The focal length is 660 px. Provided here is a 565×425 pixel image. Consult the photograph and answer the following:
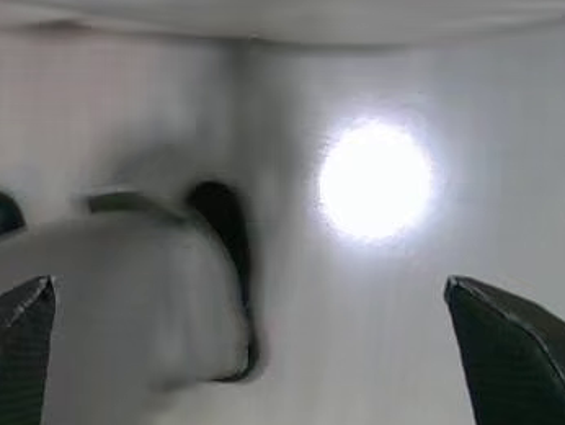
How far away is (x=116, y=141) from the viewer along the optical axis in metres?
0.597

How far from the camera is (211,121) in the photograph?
0.601 metres

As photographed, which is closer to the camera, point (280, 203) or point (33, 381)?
point (33, 381)

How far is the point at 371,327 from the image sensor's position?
63.2 cm

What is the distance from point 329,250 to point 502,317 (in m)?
0.524

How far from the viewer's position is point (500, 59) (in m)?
0.603

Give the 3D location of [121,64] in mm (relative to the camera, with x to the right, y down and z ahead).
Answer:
(-147, -136, 593)

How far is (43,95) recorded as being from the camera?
58.5cm

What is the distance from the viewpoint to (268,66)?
60.2cm

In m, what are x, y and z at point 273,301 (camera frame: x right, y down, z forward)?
(-0.010, 0.084, 0.628)

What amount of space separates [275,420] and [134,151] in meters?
0.293

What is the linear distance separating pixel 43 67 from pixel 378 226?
1.113ft

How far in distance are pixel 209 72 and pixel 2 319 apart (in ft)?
1.737

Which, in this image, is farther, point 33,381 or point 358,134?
point 358,134

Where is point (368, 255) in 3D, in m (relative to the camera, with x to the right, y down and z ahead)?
(0.077, 0.040, 0.623)

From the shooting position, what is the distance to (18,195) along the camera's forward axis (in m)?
0.598

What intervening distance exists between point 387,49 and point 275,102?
109 mm

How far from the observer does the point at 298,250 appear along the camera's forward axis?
622 millimetres

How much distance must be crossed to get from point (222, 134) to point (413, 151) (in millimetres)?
172

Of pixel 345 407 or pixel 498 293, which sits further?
pixel 345 407

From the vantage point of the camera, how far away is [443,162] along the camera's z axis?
0.613 meters
